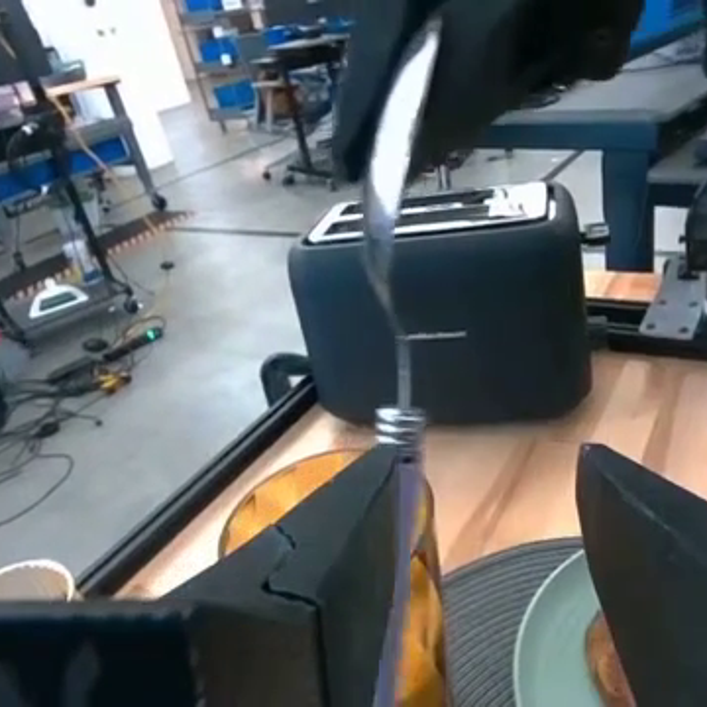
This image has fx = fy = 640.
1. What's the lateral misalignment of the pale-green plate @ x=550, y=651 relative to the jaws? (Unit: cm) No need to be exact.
Roughly 5 centimeters right for the pale-green plate @ x=550, y=651.
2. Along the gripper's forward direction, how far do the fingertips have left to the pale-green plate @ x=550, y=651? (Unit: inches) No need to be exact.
It's 7 inches.
